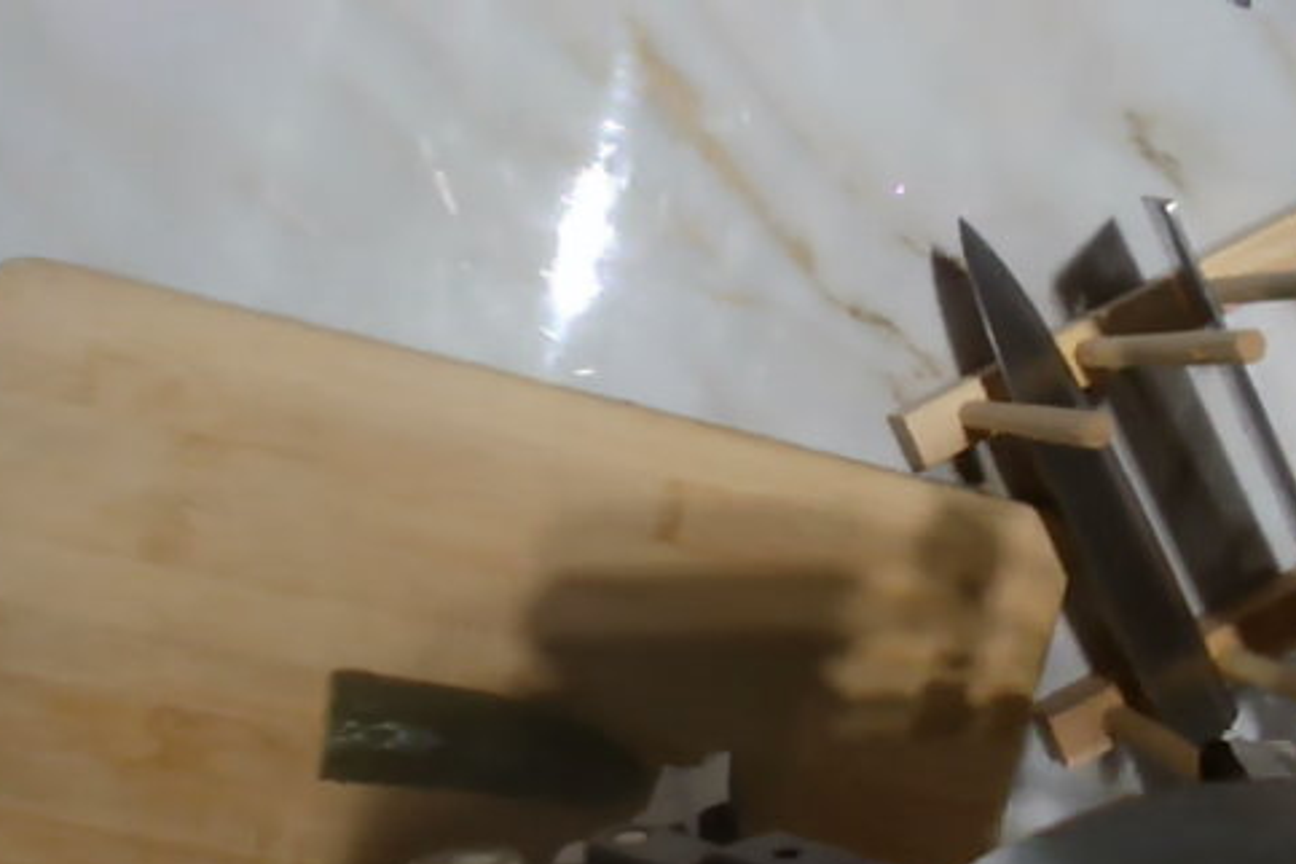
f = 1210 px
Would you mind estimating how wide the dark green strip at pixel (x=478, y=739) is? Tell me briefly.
I'd estimate 2.9 cm.
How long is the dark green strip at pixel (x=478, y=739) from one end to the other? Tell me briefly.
Looks like 9.1 cm.
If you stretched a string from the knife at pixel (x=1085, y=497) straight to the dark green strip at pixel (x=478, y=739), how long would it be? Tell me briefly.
Best guess: 19.6 cm.
